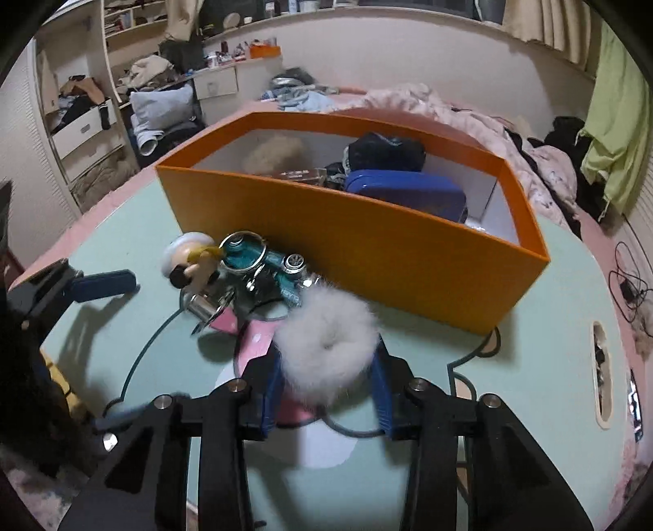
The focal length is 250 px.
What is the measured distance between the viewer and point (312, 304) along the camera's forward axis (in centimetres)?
11.2

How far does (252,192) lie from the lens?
0.378ft

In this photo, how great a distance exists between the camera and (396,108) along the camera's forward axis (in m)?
0.507

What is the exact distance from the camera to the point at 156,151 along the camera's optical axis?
1.129 metres

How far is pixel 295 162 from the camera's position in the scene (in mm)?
199

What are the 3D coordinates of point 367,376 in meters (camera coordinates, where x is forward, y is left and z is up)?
(0.114, -0.021, -0.049)

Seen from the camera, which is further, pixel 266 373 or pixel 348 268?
pixel 348 268

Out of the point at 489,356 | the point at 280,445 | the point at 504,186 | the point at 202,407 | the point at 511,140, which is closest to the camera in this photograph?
the point at 202,407

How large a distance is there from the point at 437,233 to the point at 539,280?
0.487 feet

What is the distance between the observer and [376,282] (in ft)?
0.427

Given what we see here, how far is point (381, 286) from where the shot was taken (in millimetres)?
131

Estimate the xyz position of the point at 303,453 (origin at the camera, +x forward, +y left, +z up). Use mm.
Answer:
(92, 9, -79)

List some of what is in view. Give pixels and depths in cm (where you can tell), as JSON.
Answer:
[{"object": "white fluffy ring", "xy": [327, 343]}, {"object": "orange box", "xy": [367, 245], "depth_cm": 11.3}]

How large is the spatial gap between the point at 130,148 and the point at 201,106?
0.581 metres

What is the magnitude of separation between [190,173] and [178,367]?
109 mm

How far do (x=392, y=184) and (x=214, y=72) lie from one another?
1.514 m

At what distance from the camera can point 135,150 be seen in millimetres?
1138

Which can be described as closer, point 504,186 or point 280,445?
point 280,445
